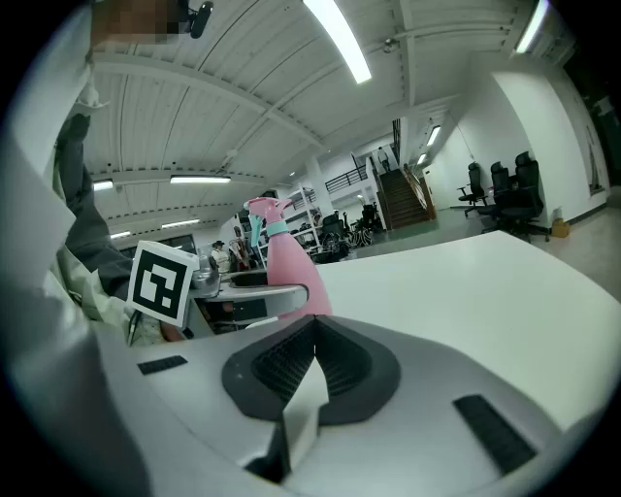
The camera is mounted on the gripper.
is the spot at (279, 169) further away than 8.2 meters from cam
Reply YES or NO.
Answer: NO
is the spot at (360, 167) further away than 11 meters from cam
Reply YES or NO.
Answer: NO
is the bottle seen at (292, 267) further away than 0.4 meters from cam
Reply YES or NO.
Answer: NO
is the spot at (423, 185) further away than 2.7 meters from cam
Reply YES or NO.
Answer: YES
is the spot at (431, 250) further away than 0.28 meters from cam
Reply YES or NO.
Answer: YES
